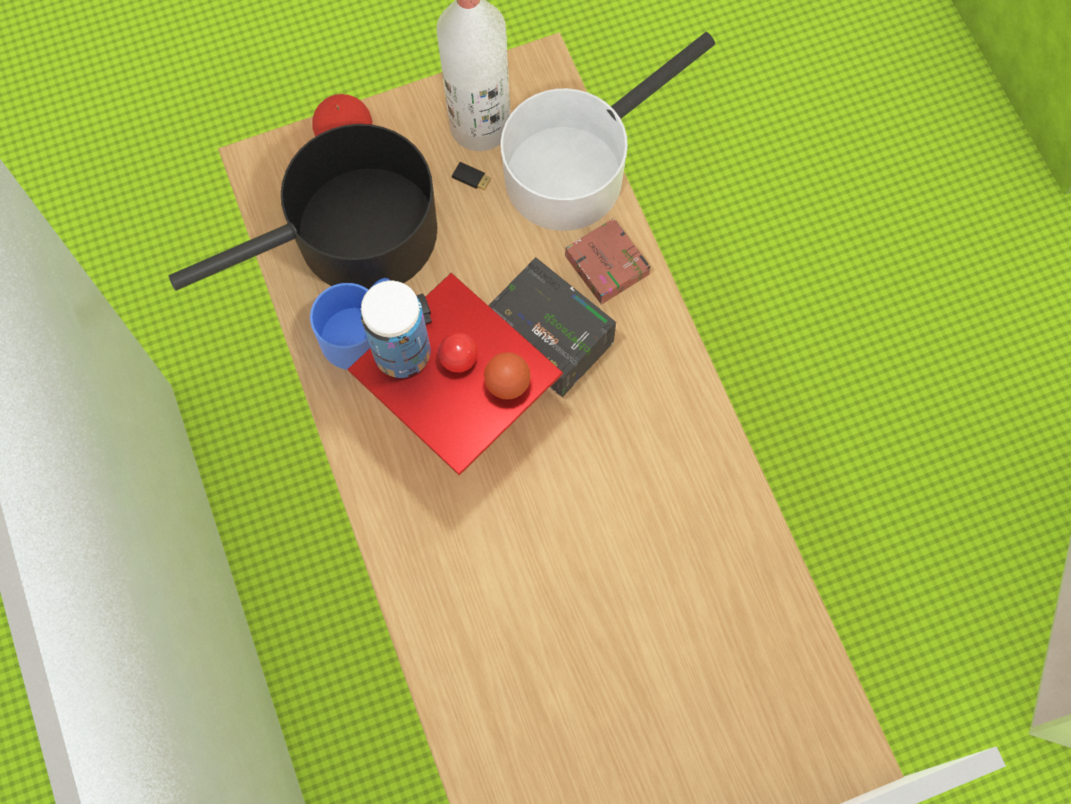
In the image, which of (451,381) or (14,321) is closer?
(14,321)

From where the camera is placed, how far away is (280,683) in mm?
2460

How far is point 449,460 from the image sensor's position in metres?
1.681

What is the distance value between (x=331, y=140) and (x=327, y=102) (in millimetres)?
77

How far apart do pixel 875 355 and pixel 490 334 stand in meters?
1.159

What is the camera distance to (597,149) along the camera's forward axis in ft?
6.429

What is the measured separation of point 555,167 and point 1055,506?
1221 millimetres

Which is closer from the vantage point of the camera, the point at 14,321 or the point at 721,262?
the point at 14,321

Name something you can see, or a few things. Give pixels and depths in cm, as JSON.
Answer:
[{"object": "pot", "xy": [347, 211], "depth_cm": 193.2}]

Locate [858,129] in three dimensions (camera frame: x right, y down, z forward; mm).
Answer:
(655, -554, 2817)

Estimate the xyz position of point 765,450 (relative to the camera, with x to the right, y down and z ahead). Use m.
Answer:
(0.429, 0.091, 2.593)

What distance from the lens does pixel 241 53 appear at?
2894mm

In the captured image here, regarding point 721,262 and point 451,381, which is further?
point 721,262

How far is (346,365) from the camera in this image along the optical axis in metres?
1.843

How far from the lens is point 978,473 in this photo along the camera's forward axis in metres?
2.573

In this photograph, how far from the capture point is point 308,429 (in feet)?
8.588

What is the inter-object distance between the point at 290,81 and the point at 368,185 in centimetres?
102.8

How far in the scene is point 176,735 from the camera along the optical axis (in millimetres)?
1614
